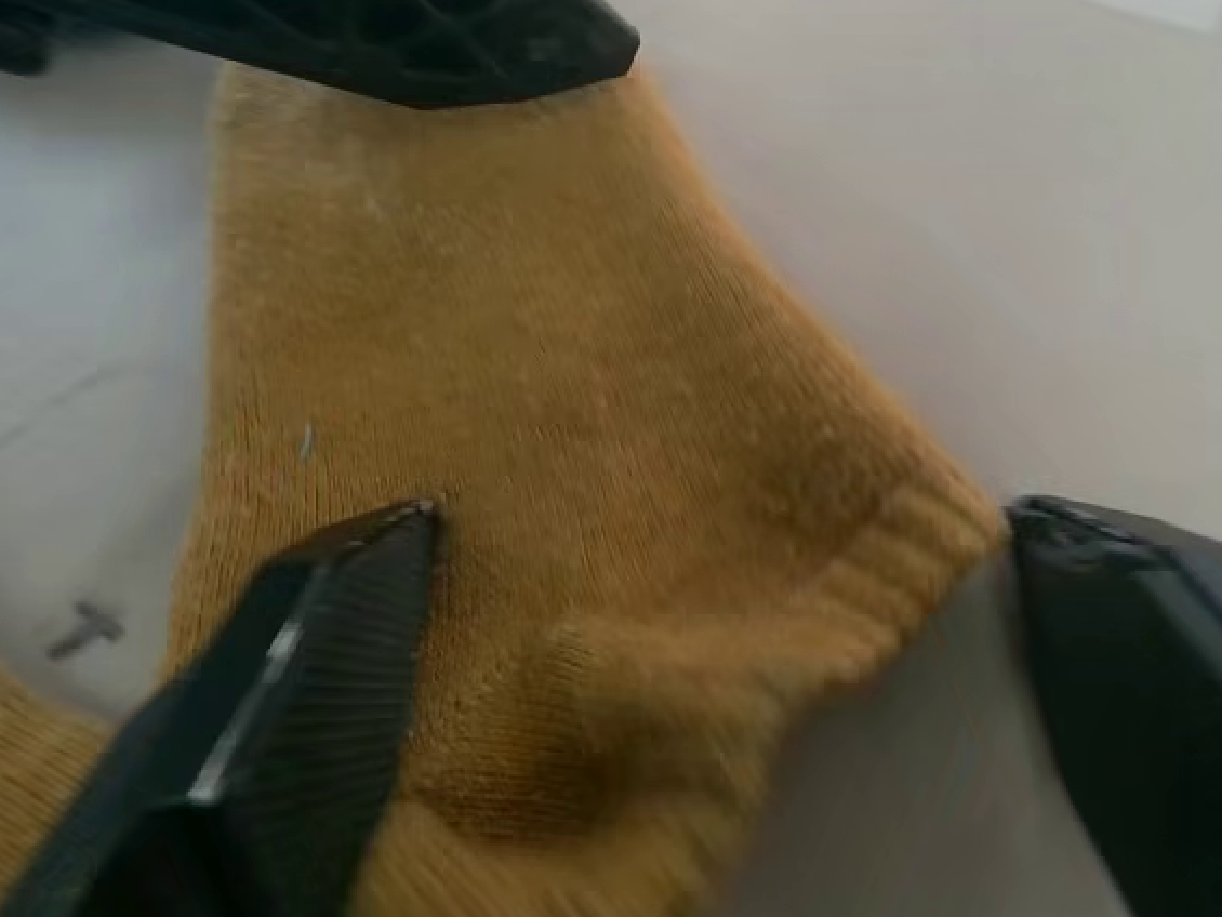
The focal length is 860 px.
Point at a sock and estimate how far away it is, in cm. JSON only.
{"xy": [505, 316], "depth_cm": 11.6}
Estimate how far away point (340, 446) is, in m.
0.107
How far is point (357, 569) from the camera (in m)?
0.079
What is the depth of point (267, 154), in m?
0.125
